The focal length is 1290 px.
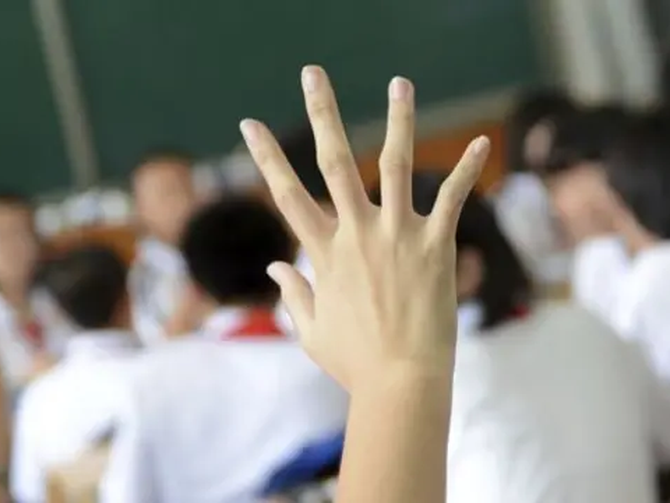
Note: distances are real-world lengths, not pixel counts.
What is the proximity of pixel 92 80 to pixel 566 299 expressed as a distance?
1.84 meters

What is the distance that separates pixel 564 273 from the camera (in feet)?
9.56

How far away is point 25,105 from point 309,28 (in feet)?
3.19

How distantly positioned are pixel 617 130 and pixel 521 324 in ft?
3.22

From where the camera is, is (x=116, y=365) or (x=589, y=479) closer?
(x=589, y=479)

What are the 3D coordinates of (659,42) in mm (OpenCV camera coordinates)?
(1135, -730, 4488)

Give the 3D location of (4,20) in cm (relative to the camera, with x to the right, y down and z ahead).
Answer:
(-97, -68, 381)

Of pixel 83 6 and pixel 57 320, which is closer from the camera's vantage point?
pixel 57 320

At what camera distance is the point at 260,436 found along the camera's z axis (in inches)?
76.1

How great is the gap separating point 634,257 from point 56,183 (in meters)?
2.09

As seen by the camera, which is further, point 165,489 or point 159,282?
point 159,282

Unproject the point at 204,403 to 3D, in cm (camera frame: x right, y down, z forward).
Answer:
(-19, 22, 190)

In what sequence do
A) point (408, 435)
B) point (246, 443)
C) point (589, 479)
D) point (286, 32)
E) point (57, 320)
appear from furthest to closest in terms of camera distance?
point (286, 32) > point (57, 320) > point (246, 443) > point (589, 479) > point (408, 435)

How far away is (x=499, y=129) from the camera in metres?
4.54

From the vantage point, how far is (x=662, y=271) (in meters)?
1.98

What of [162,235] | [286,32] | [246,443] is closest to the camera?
[246,443]

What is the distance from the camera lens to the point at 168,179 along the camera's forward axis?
3399mm

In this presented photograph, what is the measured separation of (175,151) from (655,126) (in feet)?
6.05

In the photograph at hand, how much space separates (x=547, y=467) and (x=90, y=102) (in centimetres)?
275

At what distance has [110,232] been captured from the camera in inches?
155

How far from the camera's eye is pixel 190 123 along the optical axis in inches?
160

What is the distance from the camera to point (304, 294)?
0.87 m

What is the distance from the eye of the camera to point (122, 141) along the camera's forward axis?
3990 millimetres
